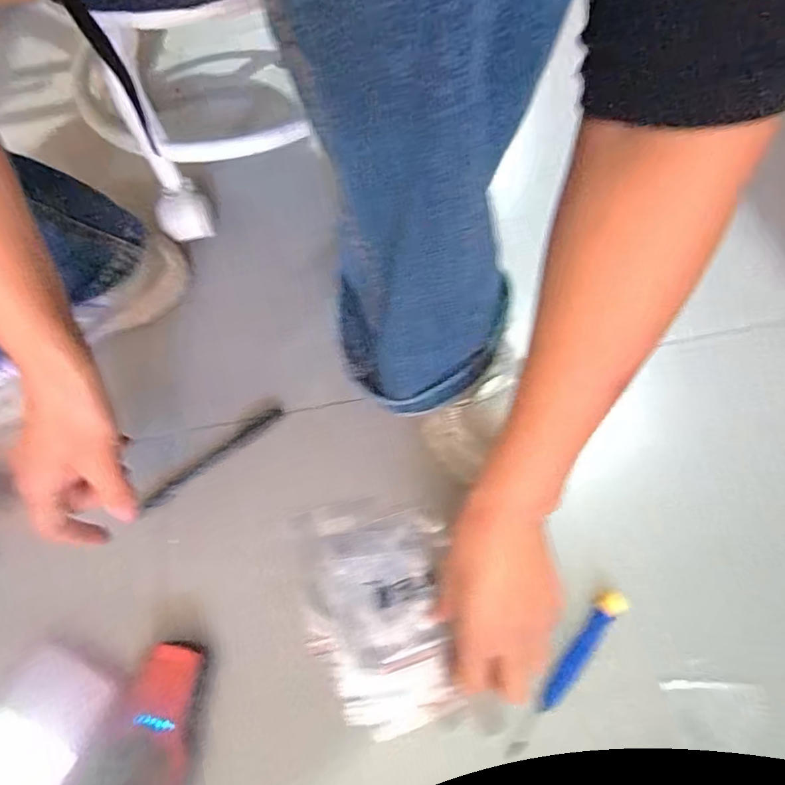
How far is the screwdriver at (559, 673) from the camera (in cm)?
32.6
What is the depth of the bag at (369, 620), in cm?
36.4
